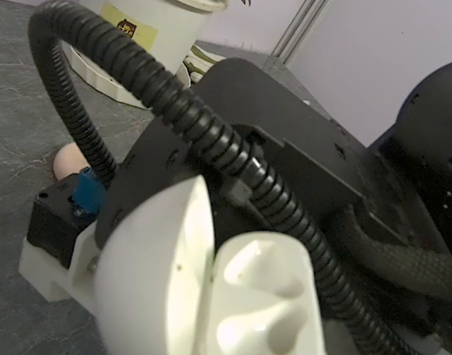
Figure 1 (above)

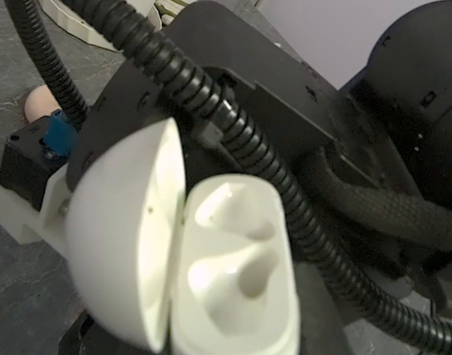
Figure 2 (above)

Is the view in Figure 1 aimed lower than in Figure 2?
No
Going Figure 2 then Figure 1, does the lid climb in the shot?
No
